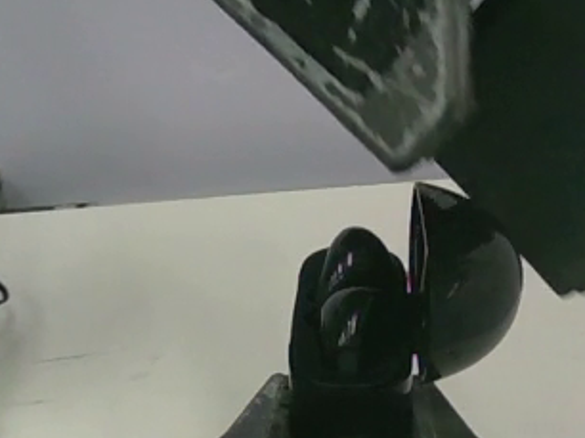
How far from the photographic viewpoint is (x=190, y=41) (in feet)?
2.437

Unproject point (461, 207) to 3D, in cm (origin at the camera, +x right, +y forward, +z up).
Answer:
(2.9, 12.8, 0.2)

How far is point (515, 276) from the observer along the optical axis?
117 mm

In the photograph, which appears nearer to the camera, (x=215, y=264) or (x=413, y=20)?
(x=413, y=20)

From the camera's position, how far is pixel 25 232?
0.666 metres

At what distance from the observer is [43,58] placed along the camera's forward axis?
72.3 cm

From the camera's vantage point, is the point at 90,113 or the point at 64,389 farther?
the point at 90,113

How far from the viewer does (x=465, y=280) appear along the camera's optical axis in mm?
113

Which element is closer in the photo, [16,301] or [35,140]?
[16,301]

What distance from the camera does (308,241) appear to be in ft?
2.168

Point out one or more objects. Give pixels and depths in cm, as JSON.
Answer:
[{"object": "small glossy black charging case", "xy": [354, 352], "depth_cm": 11.7}]

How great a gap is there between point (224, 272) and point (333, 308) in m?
0.501

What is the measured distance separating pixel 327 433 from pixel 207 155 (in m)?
0.702

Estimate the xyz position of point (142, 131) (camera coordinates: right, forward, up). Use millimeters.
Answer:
(-149, 778, 86)

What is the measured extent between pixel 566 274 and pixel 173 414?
1.230 feet

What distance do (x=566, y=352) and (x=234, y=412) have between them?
25.1 centimetres

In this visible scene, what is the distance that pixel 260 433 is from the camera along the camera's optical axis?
0.109 metres

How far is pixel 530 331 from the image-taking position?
0.559m
